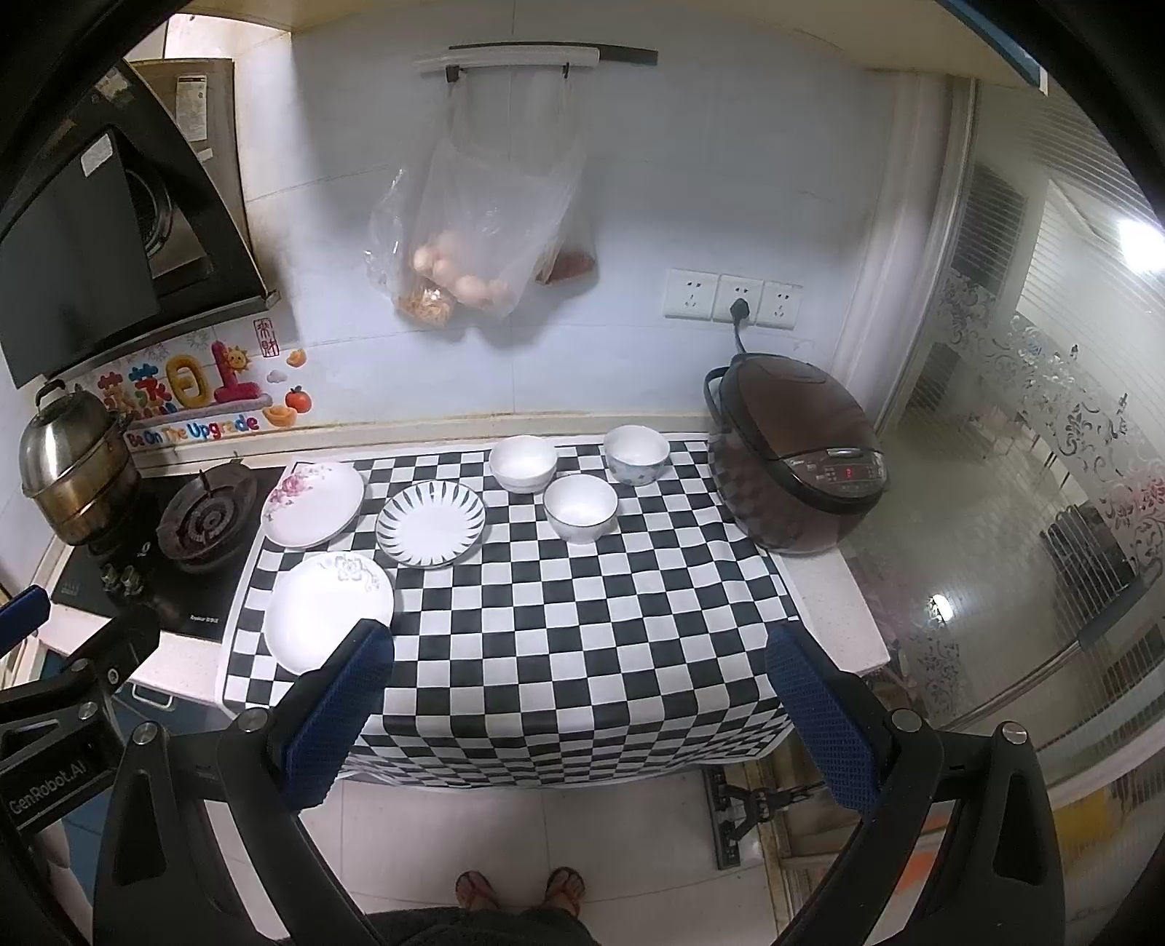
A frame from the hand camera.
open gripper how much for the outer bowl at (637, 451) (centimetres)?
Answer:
11.2
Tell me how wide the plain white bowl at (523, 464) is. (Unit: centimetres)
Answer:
11.3
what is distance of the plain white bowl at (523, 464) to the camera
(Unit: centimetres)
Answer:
75.3
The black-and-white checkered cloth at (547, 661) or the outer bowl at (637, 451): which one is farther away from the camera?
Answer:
outer bowl
